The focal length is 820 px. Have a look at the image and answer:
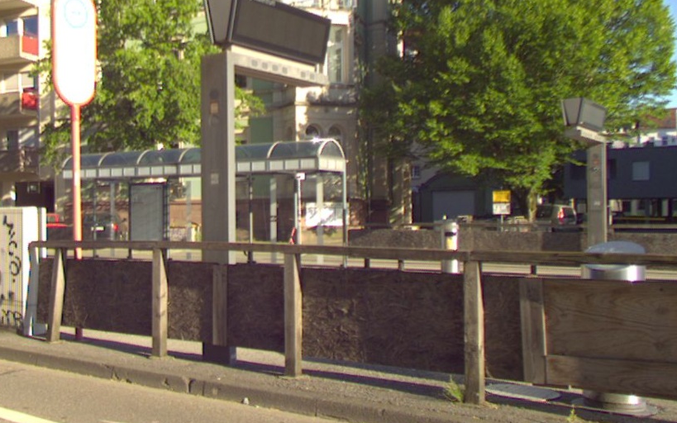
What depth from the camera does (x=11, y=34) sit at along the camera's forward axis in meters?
40.9

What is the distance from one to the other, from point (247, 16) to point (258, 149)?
1142 inches

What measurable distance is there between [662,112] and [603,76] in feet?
19.8

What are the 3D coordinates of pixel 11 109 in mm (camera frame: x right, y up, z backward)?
(-15738, 4849, -37828)

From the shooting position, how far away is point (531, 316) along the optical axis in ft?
18.9

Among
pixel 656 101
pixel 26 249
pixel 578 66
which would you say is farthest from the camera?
pixel 656 101

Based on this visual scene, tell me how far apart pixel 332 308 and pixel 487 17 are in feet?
91.5

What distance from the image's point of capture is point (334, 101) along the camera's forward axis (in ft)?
117

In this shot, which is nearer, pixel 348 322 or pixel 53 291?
pixel 348 322

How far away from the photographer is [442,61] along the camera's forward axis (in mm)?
33050

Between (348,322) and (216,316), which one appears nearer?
(348,322)

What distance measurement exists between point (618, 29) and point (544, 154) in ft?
17.2

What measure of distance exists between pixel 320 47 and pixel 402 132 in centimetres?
2312

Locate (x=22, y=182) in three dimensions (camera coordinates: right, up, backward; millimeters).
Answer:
(-15758, 1414, -39351)

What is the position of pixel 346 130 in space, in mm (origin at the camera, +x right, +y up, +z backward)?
(226, 3356, -35751)

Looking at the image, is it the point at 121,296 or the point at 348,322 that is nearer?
the point at 348,322

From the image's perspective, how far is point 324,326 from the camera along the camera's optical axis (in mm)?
6422

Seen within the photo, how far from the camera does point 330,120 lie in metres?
35.3

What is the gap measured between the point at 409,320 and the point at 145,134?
89.9 ft

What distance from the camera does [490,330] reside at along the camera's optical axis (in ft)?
19.1

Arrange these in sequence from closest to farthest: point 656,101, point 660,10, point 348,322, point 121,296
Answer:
point 348,322, point 121,296, point 660,10, point 656,101

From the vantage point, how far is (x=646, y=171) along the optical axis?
232ft

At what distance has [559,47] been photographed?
102 ft
